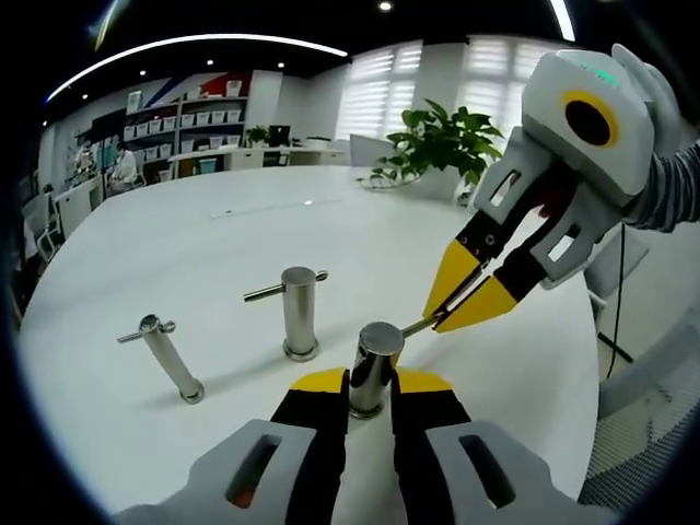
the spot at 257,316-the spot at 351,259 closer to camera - the spot at 257,316
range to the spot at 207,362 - 12.7 cm
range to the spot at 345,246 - 31.6 cm
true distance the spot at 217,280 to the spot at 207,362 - 10.4 cm
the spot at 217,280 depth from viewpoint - 20.6 cm
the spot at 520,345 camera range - 18.7 cm
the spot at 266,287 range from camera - 21.3 cm
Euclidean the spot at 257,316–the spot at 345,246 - 16.7 cm
